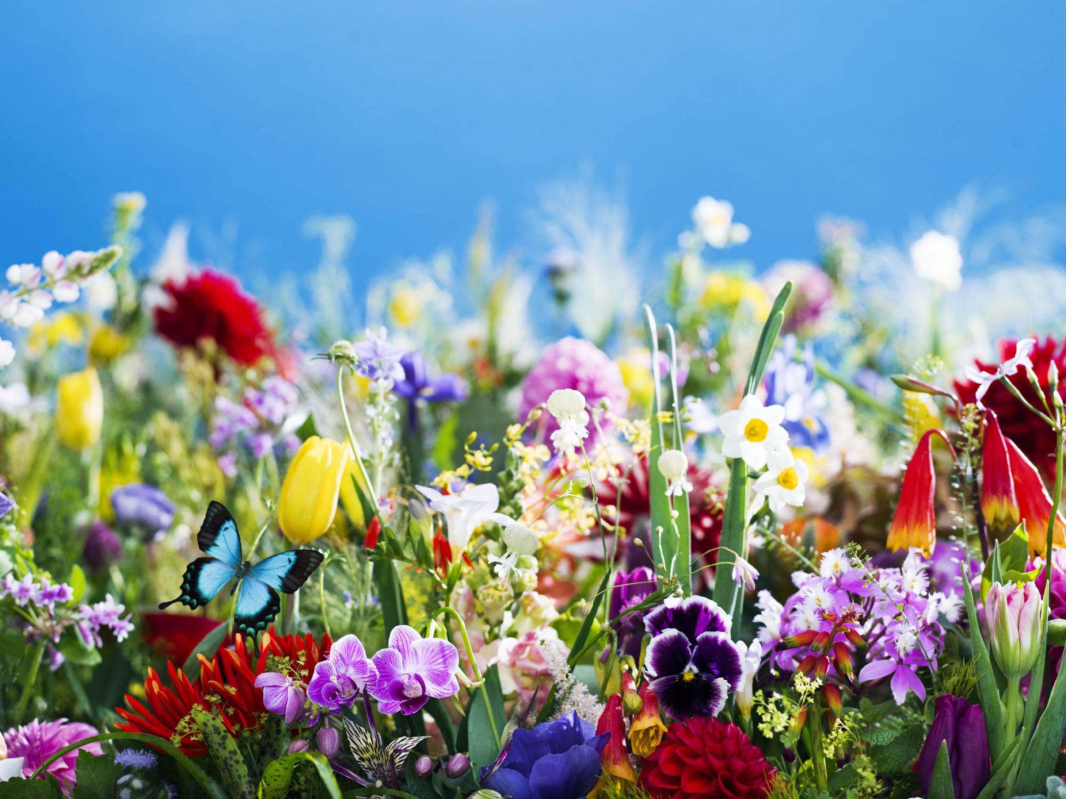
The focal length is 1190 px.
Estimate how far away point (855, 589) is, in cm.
67.3
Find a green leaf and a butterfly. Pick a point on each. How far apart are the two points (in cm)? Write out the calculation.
Green leaf: at (654, 451), depth ≈ 74.6 cm
Butterfly: at (246, 573), depth ≈ 66.1 cm
Offset across the image ≈ 24.4 cm
Depth offset = 74.6 - 66.1 = 8.5 cm
Total distance = sqrt(offset across the image^2 + depth offset^2) = sqrt(24.4^2 + 8.5^2) = 25.8 cm
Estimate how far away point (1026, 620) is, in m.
0.618
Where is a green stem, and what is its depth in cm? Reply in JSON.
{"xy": [473, 669], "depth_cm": 65.5}
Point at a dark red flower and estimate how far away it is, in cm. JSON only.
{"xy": [219, 690], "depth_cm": 65.7}
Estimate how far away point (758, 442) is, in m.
0.664
